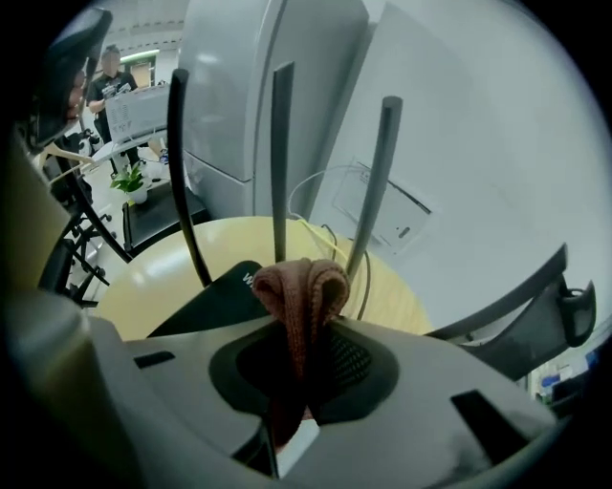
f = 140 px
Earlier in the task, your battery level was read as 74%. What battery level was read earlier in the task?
The battery level was 74%.
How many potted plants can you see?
There is one potted plant.
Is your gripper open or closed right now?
Closed, gripping the cloth.
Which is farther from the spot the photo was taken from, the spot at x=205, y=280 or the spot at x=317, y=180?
For the spot at x=205, y=280 versus the spot at x=317, y=180, the deeper object is the spot at x=317, y=180.
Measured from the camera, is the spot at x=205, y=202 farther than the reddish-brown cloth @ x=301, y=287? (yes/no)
Yes.
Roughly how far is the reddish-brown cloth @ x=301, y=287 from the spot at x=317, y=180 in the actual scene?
The actual distance between the reddish-brown cloth @ x=301, y=287 and the spot at x=317, y=180 is close to 825 mm.
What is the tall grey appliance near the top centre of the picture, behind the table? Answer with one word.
Refrigerator
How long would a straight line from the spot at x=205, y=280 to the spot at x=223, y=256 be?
Between the spot at x=205, y=280 and the spot at x=223, y=256, the distance is 89 mm.
